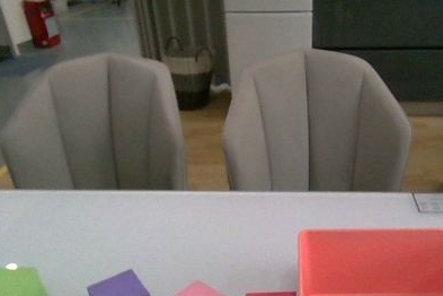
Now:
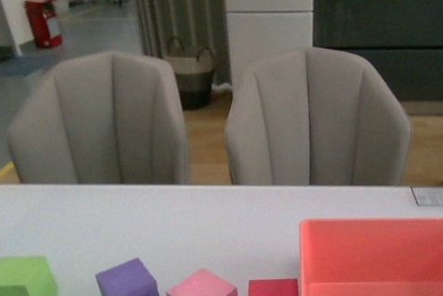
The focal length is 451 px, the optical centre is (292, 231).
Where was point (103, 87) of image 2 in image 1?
[98, 89]
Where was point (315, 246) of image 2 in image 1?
[314, 257]
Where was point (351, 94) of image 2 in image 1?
[351, 97]
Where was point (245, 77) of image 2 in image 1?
[243, 79]
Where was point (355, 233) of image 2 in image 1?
[356, 244]
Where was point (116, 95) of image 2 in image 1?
[112, 97]
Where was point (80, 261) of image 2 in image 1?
[73, 271]
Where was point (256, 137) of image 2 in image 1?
[254, 140]
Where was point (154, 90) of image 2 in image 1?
[151, 93]
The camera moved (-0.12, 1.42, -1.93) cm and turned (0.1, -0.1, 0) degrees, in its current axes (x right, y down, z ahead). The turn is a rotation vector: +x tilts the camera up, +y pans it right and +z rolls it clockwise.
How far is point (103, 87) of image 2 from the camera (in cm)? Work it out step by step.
In image 1: (98, 89)
Lens distortion: small
Without the rotation = (98, 89) rotated by (-0.1, 0.1, 0) degrees = (99, 90)
Shift in x = 99 - 103 = -4 px, too small to triangulate
Depth by eye ~ 118.4 cm
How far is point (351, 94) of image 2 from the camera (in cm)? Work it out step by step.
In image 1: (351, 97)
Lens distortion: small
Without the rotation = (351, 97) rotated by (-0.1, 0.1, 0) degrees = (352, 98)
Shift in y = 98 - 94 = 4 px, too small to triangulate
Depth by eye ~ 110.6 cm
